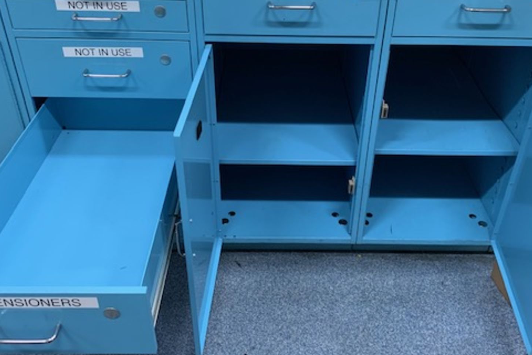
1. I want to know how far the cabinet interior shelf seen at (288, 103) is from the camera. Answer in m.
around 2.02 metres
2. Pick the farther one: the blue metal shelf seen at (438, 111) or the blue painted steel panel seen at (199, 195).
the blue metal shelf
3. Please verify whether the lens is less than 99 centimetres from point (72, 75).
no
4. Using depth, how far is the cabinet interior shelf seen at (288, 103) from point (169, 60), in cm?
around 46 centimetres
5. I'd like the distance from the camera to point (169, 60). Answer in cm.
around 165 centimetres
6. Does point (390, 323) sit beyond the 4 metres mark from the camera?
no
